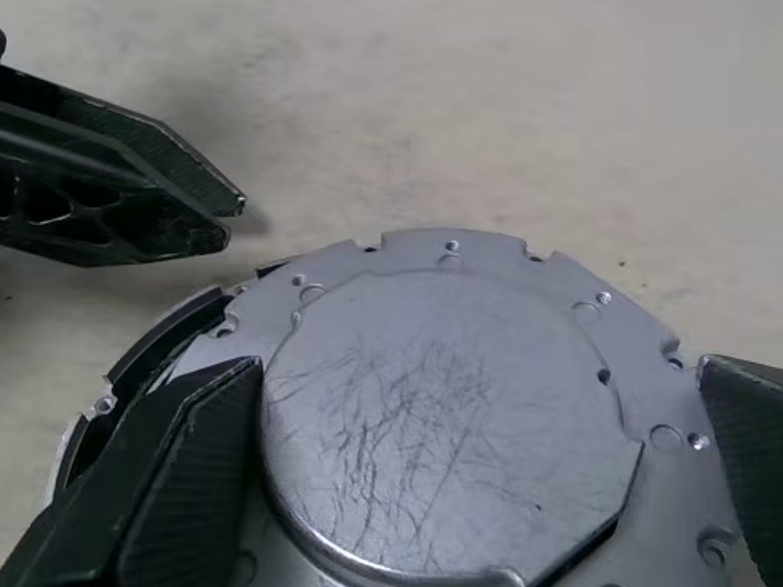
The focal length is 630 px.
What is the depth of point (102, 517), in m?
0.06
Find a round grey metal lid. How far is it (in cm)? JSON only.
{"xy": [488, 508], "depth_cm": 7.9}
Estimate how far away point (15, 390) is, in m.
0.12
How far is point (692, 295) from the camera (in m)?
0.14
